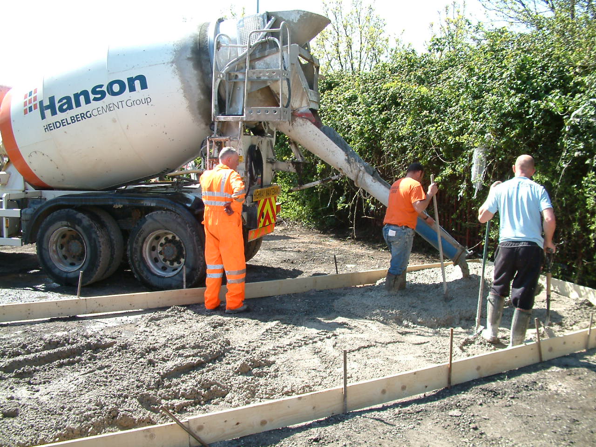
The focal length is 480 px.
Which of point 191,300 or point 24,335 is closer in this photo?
point 24,335

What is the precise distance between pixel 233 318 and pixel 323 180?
9.04ft

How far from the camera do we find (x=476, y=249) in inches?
301

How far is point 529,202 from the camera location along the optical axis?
416 cm

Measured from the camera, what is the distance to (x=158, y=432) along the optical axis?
281cm

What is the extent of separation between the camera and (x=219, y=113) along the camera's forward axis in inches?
230

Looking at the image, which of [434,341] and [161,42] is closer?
[434,341]

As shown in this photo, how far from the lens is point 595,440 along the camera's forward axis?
121 inches

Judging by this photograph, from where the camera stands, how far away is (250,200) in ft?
20.1

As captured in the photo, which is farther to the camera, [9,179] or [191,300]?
[9,179]

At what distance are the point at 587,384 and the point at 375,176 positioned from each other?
3188 millimetres

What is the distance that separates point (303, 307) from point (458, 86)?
404cm

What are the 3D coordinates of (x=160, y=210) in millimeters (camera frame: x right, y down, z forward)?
(-1751, -169, 6188)

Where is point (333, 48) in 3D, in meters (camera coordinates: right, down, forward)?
(1.43, -7.15, 19.77)

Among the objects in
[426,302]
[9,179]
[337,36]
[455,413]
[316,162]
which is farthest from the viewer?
[337,36]

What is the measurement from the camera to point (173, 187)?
7.04 meters

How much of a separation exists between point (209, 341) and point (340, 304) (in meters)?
1.72

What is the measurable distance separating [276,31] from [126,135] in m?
2.27

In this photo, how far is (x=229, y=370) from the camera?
3848 mm

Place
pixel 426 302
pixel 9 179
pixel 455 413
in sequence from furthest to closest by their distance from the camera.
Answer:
pixel 9 179 > pixel 426 302 > pixel 455 413

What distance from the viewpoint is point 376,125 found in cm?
869

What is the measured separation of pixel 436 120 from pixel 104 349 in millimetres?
5791

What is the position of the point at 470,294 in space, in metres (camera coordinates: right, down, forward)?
(1.97, 0.82, 5.53)
